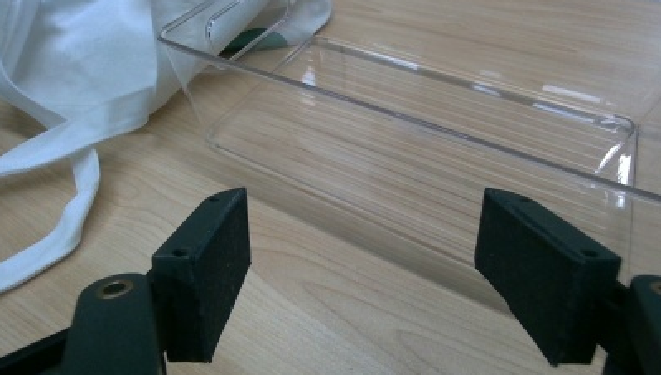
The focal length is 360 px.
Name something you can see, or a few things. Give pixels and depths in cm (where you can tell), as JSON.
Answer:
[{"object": "bag", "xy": [72, 70], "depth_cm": 28.7}, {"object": "tray", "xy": [411, 120]}]

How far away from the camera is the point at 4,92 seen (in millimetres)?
238

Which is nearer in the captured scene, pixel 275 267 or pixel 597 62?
pixel 275 267

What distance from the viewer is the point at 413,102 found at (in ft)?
0.873

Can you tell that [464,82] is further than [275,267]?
Yes

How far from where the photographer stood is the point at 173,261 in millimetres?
66

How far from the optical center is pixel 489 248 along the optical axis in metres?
0.094

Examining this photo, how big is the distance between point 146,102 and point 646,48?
39.5 centimetres

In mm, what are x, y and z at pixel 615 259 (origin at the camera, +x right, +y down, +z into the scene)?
(52, 13, 66)

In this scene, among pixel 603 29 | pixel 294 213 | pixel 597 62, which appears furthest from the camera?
pixel 603 29

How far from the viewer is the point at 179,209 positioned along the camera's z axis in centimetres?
21.2

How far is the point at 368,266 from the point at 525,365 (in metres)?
0.080

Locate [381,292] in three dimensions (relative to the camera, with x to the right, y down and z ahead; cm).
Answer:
(2.5, 5.1, 17.5)

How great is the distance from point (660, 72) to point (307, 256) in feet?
1.011

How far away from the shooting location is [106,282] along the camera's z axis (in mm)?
66

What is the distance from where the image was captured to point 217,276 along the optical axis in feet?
0.259

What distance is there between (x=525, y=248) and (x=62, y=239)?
0.226 meters

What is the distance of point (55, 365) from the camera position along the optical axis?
0.198 feet
